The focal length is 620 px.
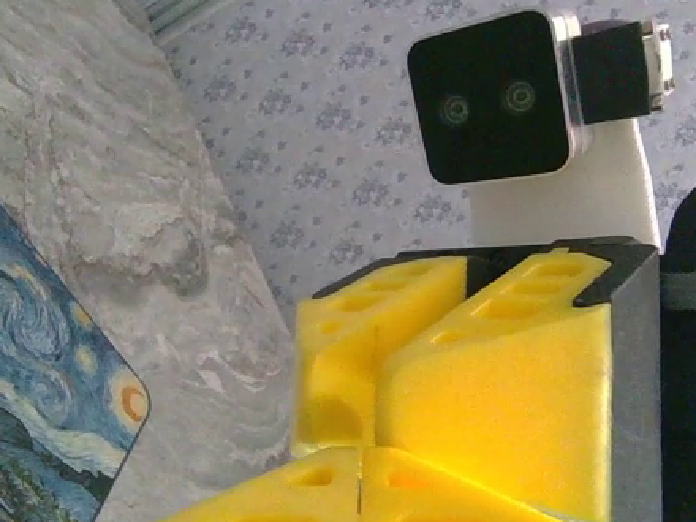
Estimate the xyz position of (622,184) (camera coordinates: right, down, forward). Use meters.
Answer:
(0.072, -0.020, 0.162)

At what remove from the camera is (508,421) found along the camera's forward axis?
3.64 inches

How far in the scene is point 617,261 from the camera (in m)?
0.12

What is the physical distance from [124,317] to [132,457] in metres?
0.12

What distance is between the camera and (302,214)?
2.804 ft

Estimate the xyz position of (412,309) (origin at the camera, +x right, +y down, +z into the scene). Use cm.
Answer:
(1.3, 1.0, 12.6)

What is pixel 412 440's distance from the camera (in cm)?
9.0

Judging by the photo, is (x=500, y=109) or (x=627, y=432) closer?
(x=627, y=432)

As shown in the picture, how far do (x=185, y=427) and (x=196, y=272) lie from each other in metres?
0.18

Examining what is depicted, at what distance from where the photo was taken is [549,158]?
16.1 cm

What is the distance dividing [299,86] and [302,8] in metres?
0.11

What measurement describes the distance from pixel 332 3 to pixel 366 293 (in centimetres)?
79.2

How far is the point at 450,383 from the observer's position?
9.1cm

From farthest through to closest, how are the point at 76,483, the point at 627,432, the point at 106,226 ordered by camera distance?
the point at 106,226
the point at 76,483
the point at 627,432

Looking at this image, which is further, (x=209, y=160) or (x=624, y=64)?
(x=209, y=160)

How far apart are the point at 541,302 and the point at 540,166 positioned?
2.62 inches

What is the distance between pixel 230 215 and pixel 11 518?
565mm

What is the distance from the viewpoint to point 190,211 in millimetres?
688

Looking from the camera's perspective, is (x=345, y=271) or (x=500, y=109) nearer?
(x=500, y=109)

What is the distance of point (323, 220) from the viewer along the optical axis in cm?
84.8

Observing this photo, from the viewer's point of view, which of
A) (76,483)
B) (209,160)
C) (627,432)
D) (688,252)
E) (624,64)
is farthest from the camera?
(209,160)

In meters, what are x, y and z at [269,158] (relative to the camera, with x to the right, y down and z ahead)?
(-0.109, -0.143, 0.866)

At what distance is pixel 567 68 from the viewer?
15.5 cm
